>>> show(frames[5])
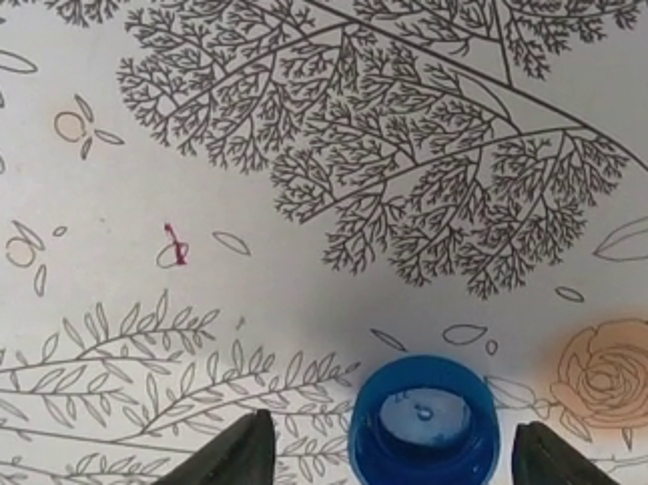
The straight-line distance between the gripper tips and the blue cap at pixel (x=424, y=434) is 19 mm.
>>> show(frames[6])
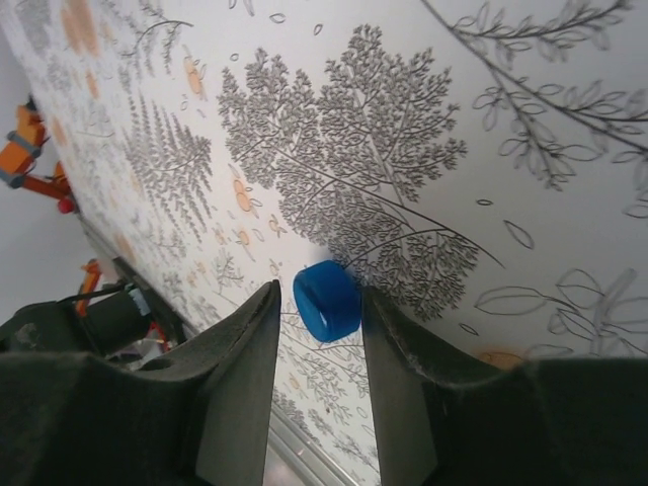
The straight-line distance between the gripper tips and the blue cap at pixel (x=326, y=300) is 5 mm.
